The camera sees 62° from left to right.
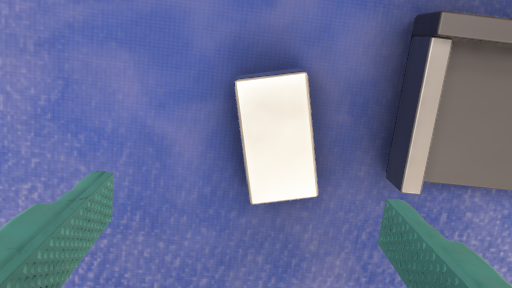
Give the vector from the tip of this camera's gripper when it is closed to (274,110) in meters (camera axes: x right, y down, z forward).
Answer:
(0.016, -0.054, 0.083)

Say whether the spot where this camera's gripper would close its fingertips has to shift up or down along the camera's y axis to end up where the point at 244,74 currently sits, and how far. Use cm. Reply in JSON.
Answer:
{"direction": "up", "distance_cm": 8.3}

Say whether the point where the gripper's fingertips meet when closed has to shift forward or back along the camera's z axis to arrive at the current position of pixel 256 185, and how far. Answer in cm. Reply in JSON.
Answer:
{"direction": "forward", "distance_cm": 9.5}

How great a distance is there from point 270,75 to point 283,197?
3.38 inches

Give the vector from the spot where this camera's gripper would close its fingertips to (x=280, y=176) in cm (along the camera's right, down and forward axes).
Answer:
(2.0, -0.9, 9.4)

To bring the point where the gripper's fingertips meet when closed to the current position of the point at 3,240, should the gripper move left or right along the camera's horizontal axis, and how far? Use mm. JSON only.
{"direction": "left", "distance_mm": 71}

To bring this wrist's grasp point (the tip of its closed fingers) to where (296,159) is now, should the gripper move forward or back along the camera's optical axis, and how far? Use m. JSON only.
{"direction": "forward", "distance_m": 0.092}

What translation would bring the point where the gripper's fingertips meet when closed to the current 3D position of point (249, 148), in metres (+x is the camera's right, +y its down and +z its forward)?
(-0.001, -0.028, 0.089)

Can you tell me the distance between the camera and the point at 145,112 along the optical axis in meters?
0.32

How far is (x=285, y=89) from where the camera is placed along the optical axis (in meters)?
0.29

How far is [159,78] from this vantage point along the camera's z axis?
1.038 ft

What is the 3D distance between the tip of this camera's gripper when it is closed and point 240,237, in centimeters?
14.9

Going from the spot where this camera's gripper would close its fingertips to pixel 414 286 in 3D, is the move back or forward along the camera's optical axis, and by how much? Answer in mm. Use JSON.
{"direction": "back", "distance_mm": 40}

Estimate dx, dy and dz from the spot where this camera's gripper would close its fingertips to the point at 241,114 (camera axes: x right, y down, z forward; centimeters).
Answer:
(-0.7, -5.1, 8.3)

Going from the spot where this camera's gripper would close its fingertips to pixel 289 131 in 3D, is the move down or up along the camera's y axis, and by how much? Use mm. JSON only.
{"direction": "up", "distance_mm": 40}

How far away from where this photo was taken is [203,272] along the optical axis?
0.35 metres

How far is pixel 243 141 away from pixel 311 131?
47 millimetres

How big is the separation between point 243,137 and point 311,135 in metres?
0.05

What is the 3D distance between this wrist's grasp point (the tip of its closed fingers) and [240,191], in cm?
13.3

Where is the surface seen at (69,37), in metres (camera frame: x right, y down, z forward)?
(-0.134, -0.076, 0.308)
